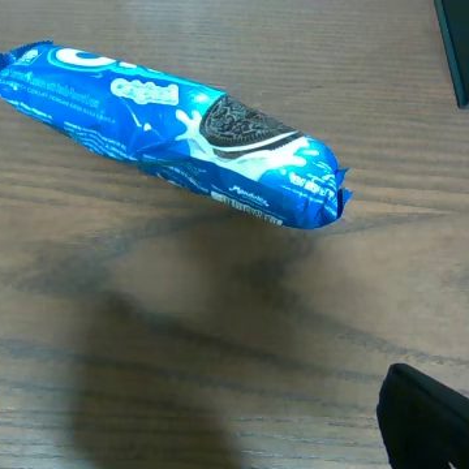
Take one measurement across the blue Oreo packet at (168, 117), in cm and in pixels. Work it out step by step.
Actual size ≈ 4.7 cm
Edge pixels: (147, 172), (184, 78)
Size in pixels = √((184 − 147)² + (172 − 78)²) = 101 px
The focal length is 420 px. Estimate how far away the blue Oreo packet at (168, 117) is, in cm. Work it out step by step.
Depth = focal length × actual size ÷ size in pixels = 420 × 4.7 ÷ 101 = 19.5 cm
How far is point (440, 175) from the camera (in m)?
0.22
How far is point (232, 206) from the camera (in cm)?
21.8
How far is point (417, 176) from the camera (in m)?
0.22
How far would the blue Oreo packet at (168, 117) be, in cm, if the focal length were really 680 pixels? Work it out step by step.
Depth = focal length × actual size ÷ size in pixels = 680 × 4.7 ÷ 101 = 31.6 cm
